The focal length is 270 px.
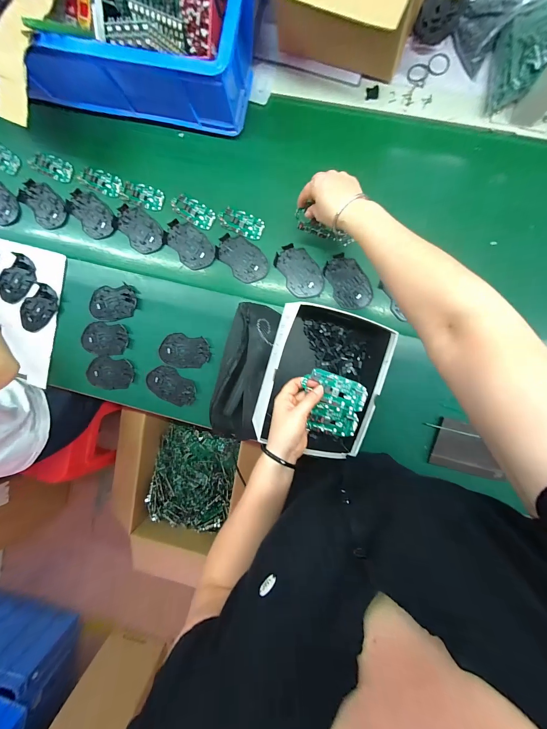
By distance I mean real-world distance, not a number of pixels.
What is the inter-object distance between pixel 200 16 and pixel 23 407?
92.0 centimetres

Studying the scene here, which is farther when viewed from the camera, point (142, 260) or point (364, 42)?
point (142, 260)

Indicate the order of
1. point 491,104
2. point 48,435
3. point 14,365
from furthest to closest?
point 48,435
point 14,365
point 491,104

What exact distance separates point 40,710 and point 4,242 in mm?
2230

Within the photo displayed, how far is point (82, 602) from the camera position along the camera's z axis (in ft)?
5.657

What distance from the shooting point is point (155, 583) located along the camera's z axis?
6.008 ft

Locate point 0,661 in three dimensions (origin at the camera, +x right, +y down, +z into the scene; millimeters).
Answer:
(-1319, 1434, 1294)

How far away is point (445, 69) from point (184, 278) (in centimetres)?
62.6

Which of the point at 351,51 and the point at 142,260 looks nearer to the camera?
the point at 351,51

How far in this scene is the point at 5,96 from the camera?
17.21 inches

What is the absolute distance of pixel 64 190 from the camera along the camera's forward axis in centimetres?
58.6

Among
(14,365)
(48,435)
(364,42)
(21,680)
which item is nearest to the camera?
(364,42)

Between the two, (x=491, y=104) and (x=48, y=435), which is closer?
(x=491, y=104)

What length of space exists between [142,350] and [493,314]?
2.027 ft

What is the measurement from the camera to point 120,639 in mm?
1399

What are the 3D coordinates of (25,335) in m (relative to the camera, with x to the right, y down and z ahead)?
(-0.611, -0.072, 0.660)

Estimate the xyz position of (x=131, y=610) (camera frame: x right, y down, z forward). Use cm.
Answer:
(-93.6, 162.4, 177.1)

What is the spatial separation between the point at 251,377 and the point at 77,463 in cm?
85.2

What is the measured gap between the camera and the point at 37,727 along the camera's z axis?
132.3 cm

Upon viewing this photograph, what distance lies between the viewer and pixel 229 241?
56.3 cm

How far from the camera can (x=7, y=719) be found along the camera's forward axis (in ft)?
3.681

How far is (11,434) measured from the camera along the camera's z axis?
67.4cm

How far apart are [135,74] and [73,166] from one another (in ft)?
0.796
